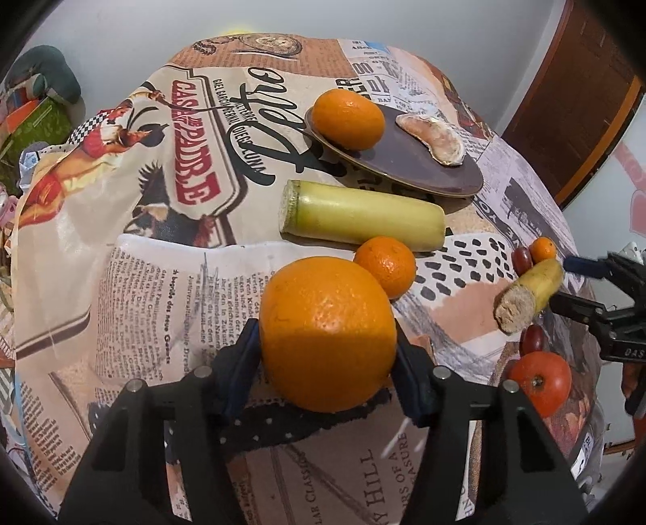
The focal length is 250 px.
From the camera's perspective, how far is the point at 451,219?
194 mm

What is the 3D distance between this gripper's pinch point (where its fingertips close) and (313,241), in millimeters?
57

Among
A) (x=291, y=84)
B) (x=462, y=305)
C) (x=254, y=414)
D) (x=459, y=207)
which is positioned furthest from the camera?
(x=291, y=84)

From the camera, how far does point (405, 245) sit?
14.2 centimetres

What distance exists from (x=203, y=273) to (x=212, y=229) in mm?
35

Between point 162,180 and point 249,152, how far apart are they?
79 mm

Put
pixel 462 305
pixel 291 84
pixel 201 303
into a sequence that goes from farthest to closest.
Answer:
pixel 291 84
pixel 462 305
pixel 201 303

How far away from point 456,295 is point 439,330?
0.100 feet

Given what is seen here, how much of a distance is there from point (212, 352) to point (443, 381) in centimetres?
10.4

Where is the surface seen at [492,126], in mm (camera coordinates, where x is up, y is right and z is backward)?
(1202, 1518, -1605)

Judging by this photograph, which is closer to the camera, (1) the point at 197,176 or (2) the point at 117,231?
(2) the point at 117,231

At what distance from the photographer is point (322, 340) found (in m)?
0.08

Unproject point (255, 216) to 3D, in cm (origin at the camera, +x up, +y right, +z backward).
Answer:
(3.0, -4.7, -16.4)

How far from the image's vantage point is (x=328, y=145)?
0.18 meters

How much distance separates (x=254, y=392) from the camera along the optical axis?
10.6 cm

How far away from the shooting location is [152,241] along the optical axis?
133mm

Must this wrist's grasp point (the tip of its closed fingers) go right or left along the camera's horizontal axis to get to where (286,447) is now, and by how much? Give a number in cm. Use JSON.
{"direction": "left", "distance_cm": 1.7}

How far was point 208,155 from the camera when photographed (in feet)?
0.62

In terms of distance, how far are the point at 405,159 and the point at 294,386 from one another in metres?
0.23

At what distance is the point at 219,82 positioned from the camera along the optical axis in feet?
0.88

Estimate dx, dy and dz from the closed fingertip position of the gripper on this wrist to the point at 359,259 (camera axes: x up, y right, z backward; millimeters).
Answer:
(35, 20, -5)

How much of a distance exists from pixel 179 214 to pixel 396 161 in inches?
7.57

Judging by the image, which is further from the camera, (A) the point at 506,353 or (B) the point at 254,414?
(A) the point at 506,353

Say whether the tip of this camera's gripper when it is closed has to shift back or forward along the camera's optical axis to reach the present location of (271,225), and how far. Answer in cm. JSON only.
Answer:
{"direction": "forward", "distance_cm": 3.2}

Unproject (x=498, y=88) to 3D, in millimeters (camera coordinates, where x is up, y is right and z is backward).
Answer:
(1340, 1365, -1212)

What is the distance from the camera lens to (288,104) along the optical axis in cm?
27.0
